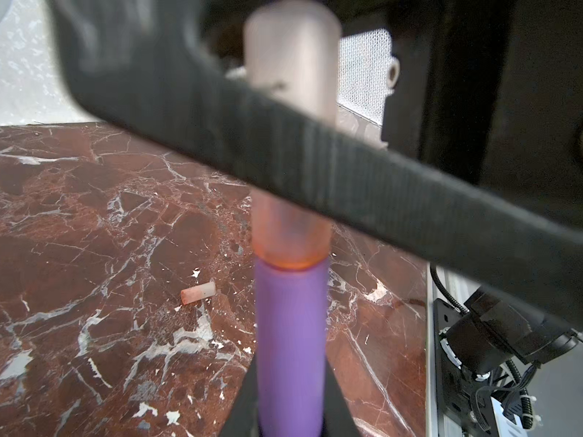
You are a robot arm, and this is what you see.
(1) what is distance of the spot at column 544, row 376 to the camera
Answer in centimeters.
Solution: 39.6 cm
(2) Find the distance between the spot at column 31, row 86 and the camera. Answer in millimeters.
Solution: 420 mm
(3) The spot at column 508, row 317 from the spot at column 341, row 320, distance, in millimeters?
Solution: 192 mm
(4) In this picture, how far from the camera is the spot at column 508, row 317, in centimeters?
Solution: 28.3 cm
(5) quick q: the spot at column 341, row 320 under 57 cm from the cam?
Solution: Yep
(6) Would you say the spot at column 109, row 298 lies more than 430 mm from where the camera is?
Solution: Nope
